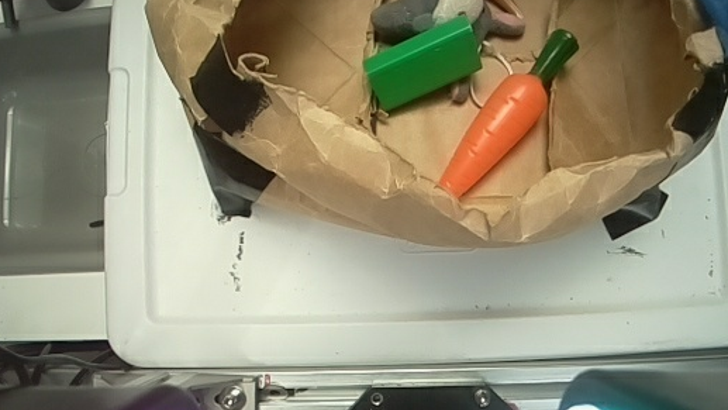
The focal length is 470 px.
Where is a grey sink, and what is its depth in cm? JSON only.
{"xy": [11, 159], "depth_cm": 35.7}
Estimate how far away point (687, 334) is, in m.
0.272
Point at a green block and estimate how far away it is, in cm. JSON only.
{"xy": [425, 62], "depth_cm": 25.3}
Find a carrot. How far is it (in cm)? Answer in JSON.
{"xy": [499, 130], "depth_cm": 26.0}
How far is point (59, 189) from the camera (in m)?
0.353
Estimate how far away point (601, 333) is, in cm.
27.4
